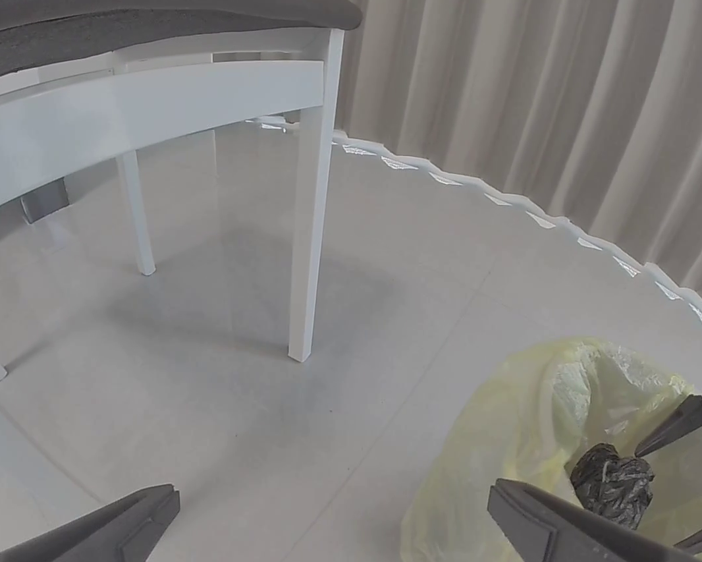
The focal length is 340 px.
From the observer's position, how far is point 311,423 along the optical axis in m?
0.423

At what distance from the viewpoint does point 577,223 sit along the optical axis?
1.162 metres

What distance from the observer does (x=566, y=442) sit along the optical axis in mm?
189

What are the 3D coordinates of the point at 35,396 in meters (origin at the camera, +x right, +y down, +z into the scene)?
(-0.463, 0.158, 0.360)

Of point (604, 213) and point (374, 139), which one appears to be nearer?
point (604, 213)

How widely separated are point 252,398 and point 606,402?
41.9cm

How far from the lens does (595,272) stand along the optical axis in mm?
945

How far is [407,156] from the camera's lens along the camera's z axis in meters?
1.434

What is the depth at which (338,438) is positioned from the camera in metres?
0.412

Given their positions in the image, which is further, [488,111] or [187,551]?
[488,111]

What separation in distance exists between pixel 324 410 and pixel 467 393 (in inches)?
8.95

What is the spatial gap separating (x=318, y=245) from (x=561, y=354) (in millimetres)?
277

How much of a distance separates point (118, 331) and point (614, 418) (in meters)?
0.682

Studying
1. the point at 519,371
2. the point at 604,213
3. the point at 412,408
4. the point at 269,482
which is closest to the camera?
the point at 519,371

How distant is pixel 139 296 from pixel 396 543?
57.8cm

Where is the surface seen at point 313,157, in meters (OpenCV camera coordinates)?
(-0.036, -0.124, 0.334)

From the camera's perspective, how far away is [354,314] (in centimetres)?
61.1

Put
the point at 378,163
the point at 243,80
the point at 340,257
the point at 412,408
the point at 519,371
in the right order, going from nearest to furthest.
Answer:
the point at 243,80, the point at 519,371, the point at 412,408, the point at 340,257, the point at 378,163

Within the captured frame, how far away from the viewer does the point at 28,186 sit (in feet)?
0.340

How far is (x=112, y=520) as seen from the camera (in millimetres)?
55

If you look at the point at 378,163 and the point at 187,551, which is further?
the point at 378,163

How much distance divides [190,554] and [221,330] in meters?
0.339

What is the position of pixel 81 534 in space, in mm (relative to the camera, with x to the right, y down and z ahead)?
(-56, 52, 46)
